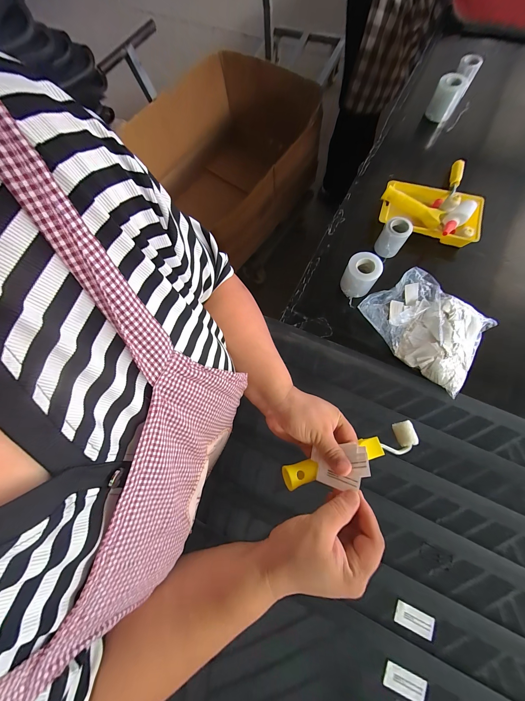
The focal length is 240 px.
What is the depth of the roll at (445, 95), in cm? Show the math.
Endpoints: (458, 73), (433, 123)
Real size ≈ 14.1 cm
Apparent size = sqrt((458 - 433)^2 + (123 - 73)^2) = 56 px
Distance from the camera = focal length * real size / apparent size = 240 * 14.1 / 56 = 60.4 cm
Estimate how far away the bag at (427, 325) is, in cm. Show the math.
Endpoints: (360, 302), (466, 378)
Real size ≈ 25.0 cm
Apparent size = sqrt((466 - 360)^2 + (378 - 302)^2) = 130 px
Distance from the camera = focal length * real size / apparent size = 240 * 25.0 / 130 = 46.2 cm
